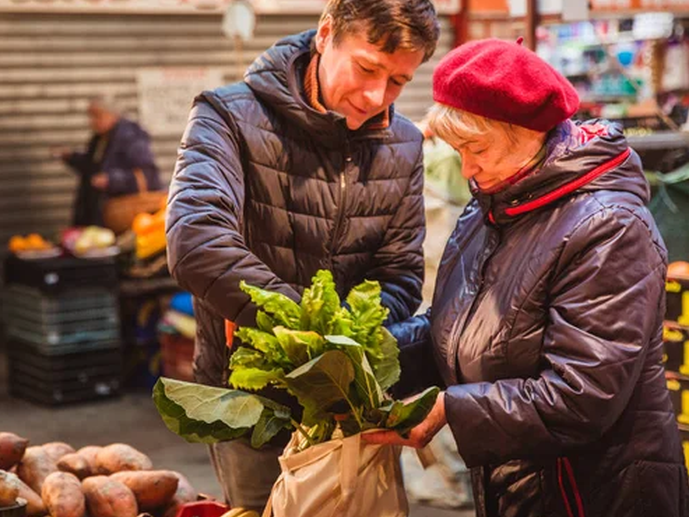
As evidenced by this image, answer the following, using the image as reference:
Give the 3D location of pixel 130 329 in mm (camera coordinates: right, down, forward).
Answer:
(-1587, 524, 7822)

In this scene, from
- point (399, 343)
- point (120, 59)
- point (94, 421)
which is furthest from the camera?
point (120, 59)

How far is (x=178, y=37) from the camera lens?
11.0 m

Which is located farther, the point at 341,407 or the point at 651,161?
the point at 651,161

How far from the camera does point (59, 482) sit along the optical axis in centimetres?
301

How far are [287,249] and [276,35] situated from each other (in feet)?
30.5

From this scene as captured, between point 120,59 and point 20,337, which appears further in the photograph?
point 120,59

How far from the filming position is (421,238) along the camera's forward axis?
9.20 feet

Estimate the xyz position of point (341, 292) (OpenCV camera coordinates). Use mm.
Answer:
(-7, 85, 2630)

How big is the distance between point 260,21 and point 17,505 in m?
9.20

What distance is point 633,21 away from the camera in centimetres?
1270

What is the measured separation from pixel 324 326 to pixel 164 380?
34cm

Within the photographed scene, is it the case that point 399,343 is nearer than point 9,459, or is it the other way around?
point 399,343

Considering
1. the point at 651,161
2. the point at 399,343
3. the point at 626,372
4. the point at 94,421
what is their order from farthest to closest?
1. the point at 651,161
2. the point at 94,421
3. the point at 399,343
4. the point at 626,372

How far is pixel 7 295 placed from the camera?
770cm

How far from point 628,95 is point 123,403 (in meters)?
6.76

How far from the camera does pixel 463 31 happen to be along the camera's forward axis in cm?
1183

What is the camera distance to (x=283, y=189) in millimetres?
2576

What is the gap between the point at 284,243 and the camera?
257cm

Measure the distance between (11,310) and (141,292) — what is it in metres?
0.96

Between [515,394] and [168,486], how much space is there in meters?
1.42

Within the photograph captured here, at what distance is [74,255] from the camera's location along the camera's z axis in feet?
24.3

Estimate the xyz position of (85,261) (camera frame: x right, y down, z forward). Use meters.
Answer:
(-1.80, 0.02, 7.33)
